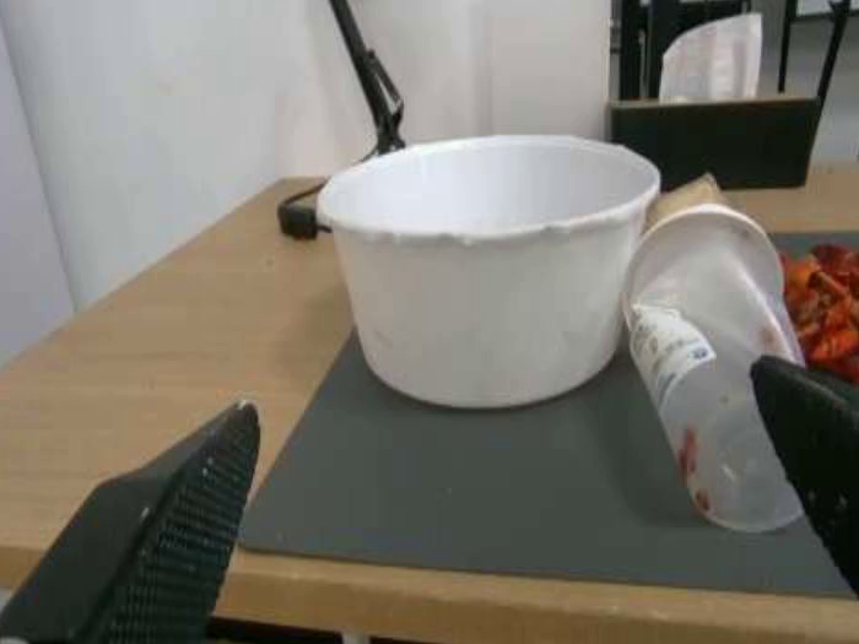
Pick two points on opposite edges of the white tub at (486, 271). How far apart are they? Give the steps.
True span ≈ 16.6 cm
Edges: (342, 271), (624, 271)
Apparent span = 624 − 342 = 282 px
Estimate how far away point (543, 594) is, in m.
0.249
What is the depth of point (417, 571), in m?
0.266
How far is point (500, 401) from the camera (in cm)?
35.4
